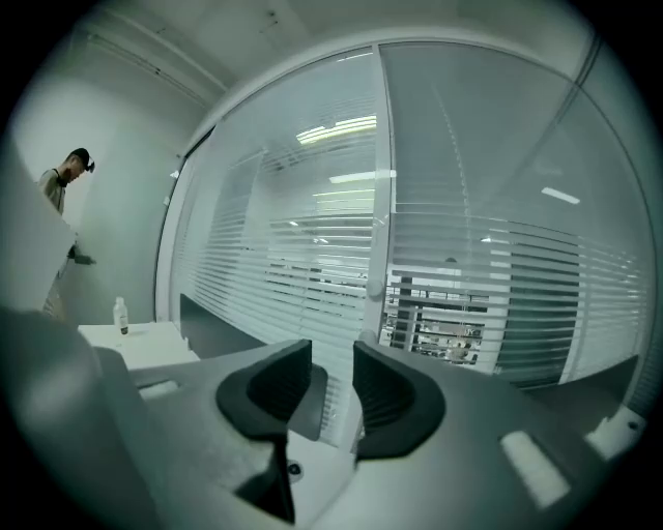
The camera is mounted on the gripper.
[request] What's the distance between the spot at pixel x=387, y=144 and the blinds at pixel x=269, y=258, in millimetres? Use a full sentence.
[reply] distance from the spot at pixel x=387, y=144 to the blinds at pixel x=269, y=258 is roughly 440 millimetres
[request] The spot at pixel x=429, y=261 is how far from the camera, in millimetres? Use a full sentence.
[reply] Looking through the camera, the spot at pixel x=429, y=261 is about 271 millimetres away.
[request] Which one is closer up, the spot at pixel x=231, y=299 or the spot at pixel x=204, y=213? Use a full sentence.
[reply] When the spot at pixel x=231, y=299 and the spot at pixel x=204, y=213 are compared by distance to the camera, the closer is the spot at pixel x=231, y=299.
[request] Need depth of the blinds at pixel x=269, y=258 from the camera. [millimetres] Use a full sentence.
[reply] The blinds at pixel x=269, y=258 has a depth from the camera of 437 millimetres.
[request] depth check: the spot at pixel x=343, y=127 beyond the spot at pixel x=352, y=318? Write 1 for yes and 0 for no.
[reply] 1
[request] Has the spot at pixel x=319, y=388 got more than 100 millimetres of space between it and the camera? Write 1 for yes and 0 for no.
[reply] 1
